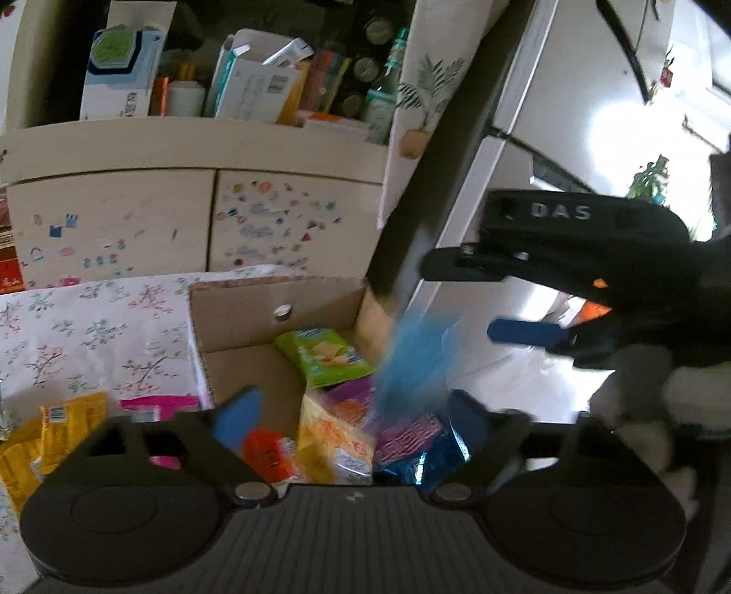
Query: From the camera, how far is pixel (x=385, y=288)? Tell me briefly.
Result: Maybe 26.0 inches.
Query: Distance from camera to pixel (x=226, y=377): does it exceed 5 inches? (Y/N)
Result: Y
Query: the depth at pixel (x=403, y=460)? Tell me briefly.
Result: Roughly 8.7 inches.
Query: What is the distance between the camera and pixel (x=270, y=379)? Tell me briefly.
Result: About 12.0 inches.
